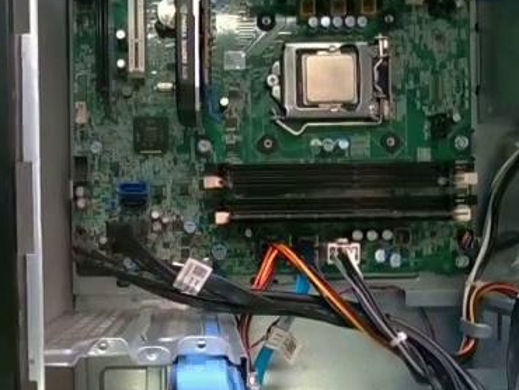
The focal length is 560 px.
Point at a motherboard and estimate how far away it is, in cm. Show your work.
Pixel: (272, 89)
Edges: (72, 88), (472, 88)
Size in the image = 472 - 72 = 400 px
Real size ≈ 24.4 cm
Depth = focal length × real size / size in the image = 560 × 24.4 / 400 = 34.2 cm
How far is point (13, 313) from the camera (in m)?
0.186
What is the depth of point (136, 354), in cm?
20.2
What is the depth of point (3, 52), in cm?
18.4
